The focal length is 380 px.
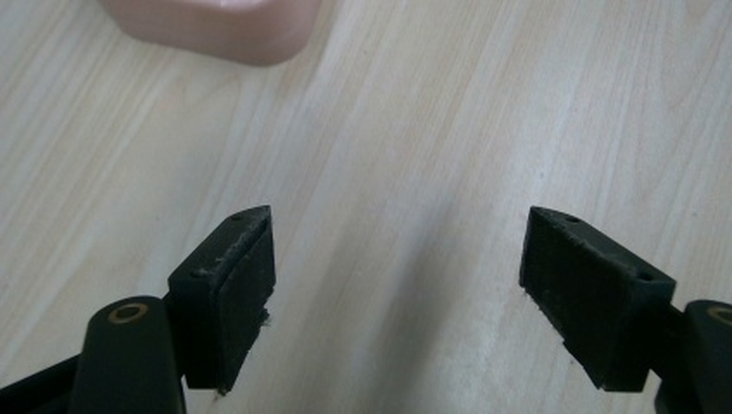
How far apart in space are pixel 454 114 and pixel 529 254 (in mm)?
73

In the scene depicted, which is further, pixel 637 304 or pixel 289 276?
pixel 289 276

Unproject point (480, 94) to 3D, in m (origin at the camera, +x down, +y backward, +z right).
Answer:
(-0.046, -0.151, 0.046)

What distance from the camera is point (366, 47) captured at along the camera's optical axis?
0.506 feet

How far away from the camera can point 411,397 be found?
13.3 cm

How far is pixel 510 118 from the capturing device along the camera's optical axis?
14.9 cm

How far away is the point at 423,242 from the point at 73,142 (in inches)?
5.64

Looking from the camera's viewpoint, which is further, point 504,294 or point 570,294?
point 504,294

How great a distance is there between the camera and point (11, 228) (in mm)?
142

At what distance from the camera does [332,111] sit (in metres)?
0.150

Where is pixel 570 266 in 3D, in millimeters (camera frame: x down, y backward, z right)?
(13, -81, 44)

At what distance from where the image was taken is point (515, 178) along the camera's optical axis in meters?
0.145

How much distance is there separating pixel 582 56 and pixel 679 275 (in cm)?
9.4

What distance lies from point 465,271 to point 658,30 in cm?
13.2

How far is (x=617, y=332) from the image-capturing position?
0.225ft

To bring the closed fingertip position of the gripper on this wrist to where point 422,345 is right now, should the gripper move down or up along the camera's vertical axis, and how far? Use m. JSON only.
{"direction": "down", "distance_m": 0.043}

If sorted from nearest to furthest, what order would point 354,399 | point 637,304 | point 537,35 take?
point 637,304, point 354,399, point 537,35

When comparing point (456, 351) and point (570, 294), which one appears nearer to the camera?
point (570, 294)

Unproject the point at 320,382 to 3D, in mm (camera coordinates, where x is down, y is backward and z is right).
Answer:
(62, -133, -16)

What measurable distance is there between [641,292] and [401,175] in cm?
9.2

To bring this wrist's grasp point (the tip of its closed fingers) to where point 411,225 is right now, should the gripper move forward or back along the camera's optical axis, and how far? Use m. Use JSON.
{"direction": "forward", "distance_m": 0.029}

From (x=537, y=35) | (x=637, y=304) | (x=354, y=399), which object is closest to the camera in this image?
(x=637, y=304)

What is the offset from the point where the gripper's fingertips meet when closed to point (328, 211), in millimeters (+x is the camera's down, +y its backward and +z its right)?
(-6, -30, -24)

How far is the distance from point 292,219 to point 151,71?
0.282 ft

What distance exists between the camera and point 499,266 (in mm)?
140

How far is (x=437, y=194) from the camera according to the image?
144 mm

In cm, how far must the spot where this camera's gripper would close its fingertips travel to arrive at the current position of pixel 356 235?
3.1
